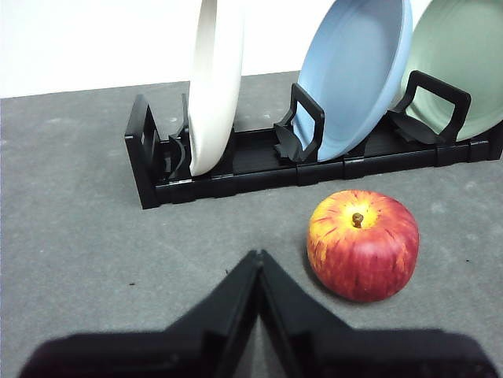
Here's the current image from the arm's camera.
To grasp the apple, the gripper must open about 0.070 m.
